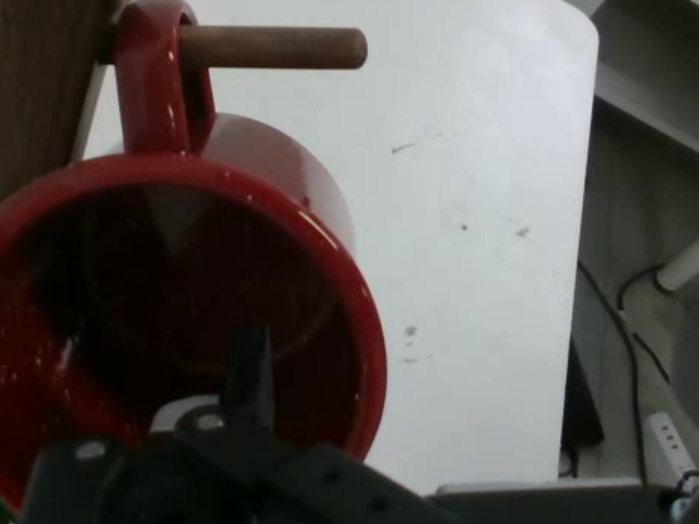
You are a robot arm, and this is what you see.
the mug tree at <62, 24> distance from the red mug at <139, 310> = 0.08 m
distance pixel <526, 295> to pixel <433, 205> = 0.08 m
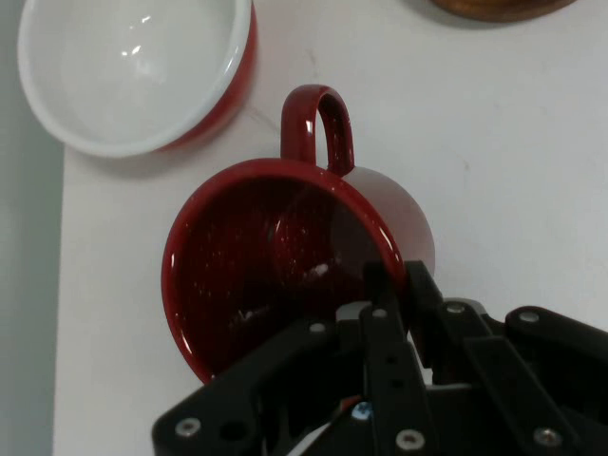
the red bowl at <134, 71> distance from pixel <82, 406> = 0.22 m
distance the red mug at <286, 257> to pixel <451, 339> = 0.14 m
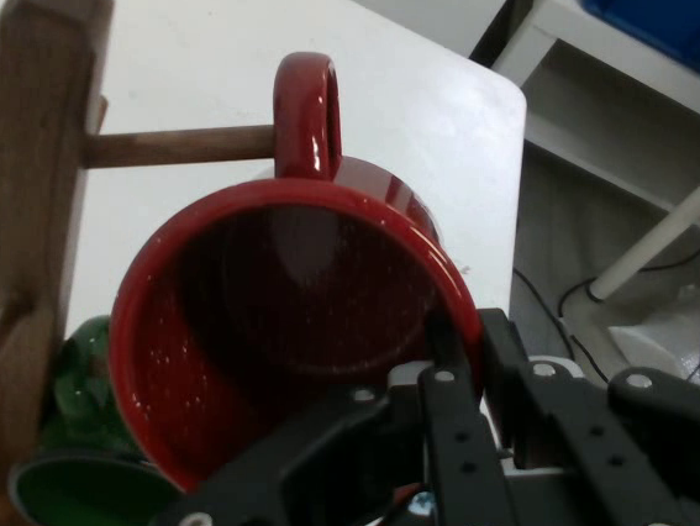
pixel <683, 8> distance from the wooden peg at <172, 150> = 1.10 m
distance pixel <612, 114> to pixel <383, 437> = 1.46 m
